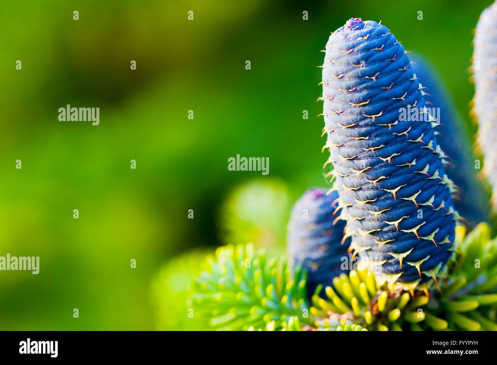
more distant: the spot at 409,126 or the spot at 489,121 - the spot at 489,121
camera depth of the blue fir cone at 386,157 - 13.9 centimetres
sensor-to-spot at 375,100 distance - 13.8 centimetres
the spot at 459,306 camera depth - 15.5 centimetres
